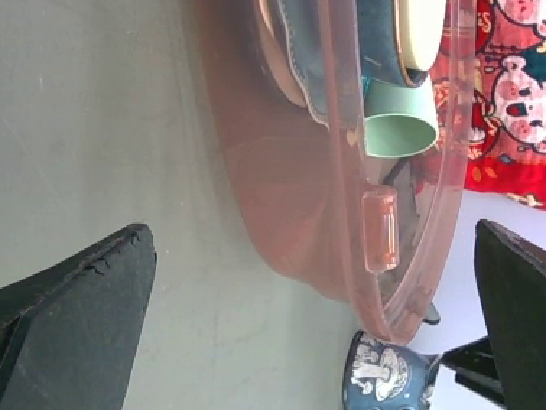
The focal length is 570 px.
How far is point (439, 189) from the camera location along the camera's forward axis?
494mm

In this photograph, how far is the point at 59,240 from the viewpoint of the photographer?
0.790 ft

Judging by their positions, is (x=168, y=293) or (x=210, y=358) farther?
(x=210, y=358)

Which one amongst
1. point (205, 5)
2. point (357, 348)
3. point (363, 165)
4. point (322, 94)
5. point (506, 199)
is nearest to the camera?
point (363, 165)

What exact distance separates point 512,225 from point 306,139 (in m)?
0.587

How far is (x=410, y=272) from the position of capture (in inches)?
16.56

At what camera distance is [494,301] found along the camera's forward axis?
0.424ft

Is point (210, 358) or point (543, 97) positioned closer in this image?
point (210, 358)

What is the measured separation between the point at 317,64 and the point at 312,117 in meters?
0.060

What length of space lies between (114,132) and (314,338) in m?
0.318

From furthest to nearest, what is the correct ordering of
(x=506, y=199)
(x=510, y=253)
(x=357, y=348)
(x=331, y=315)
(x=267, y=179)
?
(x=506, y=199), (x=357, y=348), (x=331, y=315), (x=267, y=179), (x=510, y=253)

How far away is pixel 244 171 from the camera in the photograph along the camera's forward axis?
1.181ft

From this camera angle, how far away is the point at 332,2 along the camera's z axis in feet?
0.759

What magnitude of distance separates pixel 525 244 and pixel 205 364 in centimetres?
26.6

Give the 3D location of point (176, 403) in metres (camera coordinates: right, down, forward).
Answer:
(-0.053, 0.111, 0.329)

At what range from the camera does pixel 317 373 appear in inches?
21.01

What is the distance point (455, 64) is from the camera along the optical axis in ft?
1.683

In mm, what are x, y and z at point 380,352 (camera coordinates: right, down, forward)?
(117, 159, 617)

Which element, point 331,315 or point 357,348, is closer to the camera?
point 331,315

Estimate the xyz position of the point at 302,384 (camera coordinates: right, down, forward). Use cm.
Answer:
(2.6, 15.5, 50.1)

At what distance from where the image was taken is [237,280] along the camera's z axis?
0.381 m

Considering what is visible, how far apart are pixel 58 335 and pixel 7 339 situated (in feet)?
0.050

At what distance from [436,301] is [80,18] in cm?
80.4
